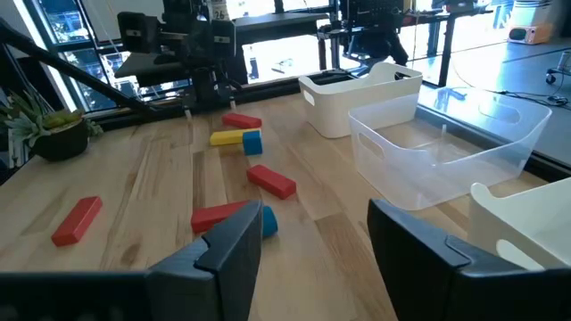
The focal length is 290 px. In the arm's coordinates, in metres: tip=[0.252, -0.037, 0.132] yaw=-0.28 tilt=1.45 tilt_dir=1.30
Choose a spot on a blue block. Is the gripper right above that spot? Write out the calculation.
Blue block: at (251, 136)
Where the gripper would land: below the image
Gap right in the image ≈ -0.085 m
Gap up in the image ≈ 0.350 m
Image right, in the arm's axes = (cos(yaw), sin(yaw)) = (cos(-0.28), sin(-0.28)) = (0.961, -0.276)
Image up, in the arm's axes = (-sin(yaw), cos(yaw)) = (0.276, 0.961)
Move = gap right * image right + gap up * image up = -0.085 * (0.961, -0.276) + 0.350 * (0.276, 0.961) = (0.015, 0.360) m
Goal = tip + move = (0.252, -0.037) + (0.015, 0.360) = (0.267, 0.323) m
Length of the move = sqrt(0.015^2 + 0.360^2) = 0.360 m
Lined up (within 0.02 m)? 0.360 >= 0.02, so no
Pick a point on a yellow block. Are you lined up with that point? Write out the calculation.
Yellow block: at (227, 137)
Where the gripper would land: below the image
Gap right in the image ≈ -0.136 m
Gap up in the image ≈ 0.389 m
Image right, in the arm's axes = (cos(yaw), sin(yaw)) = (cos(-0.28), sin(-0.28)) = (0.961, -0.276)
Image up, in the arm's axes = (-sin(yaw), cos(yaw)) = (0.276, 0.961)
Move = gap right * image right + gap up * image up = -0.136 * (0.961, -0.276) + 0.389 * (0.276, 0.961) = (-0.023, 0.411) m
Goal = tip + move = (0.252, -0.037) + (-0.023, 0.411) = (0.229, 0.374) m
Length of the move = sqrt((-0.023)^2 + 0.411^2) = 0.412 m
Lined up (within 0.02 m)? 0.412 >= 0.02, so no
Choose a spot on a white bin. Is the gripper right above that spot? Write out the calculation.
White bin: at (419, 164)
Where the gripper would land: below the image
Gap right in the image ≈ 0.110 m
Gap up in the image ≈ 0.163 m
Image right, in the arm's axes = (cos(yaw), sin(yaw)) = (cos(-0.28), sin(-0.28)) = (0.961, -0.276)
Image up, in the arm's axes = (-sin(yaw), cos(yaw)) = (0.276, 0.961)
Move = gap right * image right + gap up * image up = 0.110 * (0.961, -0.276) + 0.163 * (0.276, 0.961) = (0.151, 0.126) m
Goal = tip + move = (0.252, -0.037) + (0.151, 0.126) = (0.403, 0.089) m
Length of the move = sqrt(0.151^2 + 0.126^2) = 0.197 m
Lined up (within 0.02 m)? 0.197 >= 0.02, so no
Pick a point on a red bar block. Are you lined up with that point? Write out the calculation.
Red bar block: at (72, 228)
Where the gripper would land: below the image
Gap right in the image ≈ -0.282 m
Gap up in the image ≈ 0.174 m
Image right, in the arm's axes = (cos(yaw), sin(yaw)) = (cos(-0.28), sin(-0.28)) = (0.961, -0.276)
Image up, in the arm's axes = (-sin(yaw), cos(yaw)) = (0.276, 0.961)
Move = gap right * image right + gap up * image up = -0.282 * (0.961, -0.276) + 0.174 * (0.276, 0.961) = (-0.223, 0.245) m
Goal = tip + move = (0.252, -0.037) + (-0.223, 0.245) = (0.029, 0.208) m
Length of the move = sqrt((-0.223)^2 + 0.245^2) = 0.331 m
Lined up (within 0.02 m)? 0.331 >= 0.02, so no
